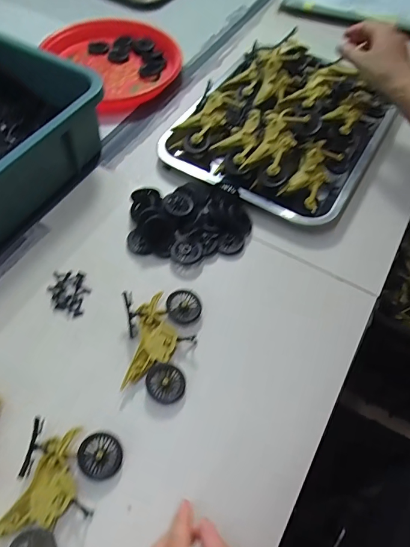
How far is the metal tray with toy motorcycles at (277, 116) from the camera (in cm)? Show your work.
Endpoints: (208, 81), (362, 178)
True span ≈ 25.6 cm
Span in the image = √((362 - 208)² + (178 - 81)²) = 182 px
Focal length ≈ 380 px
Distance = focal length · true span / span in the image = 380 · 25.6 / 182 = 53.5 cm
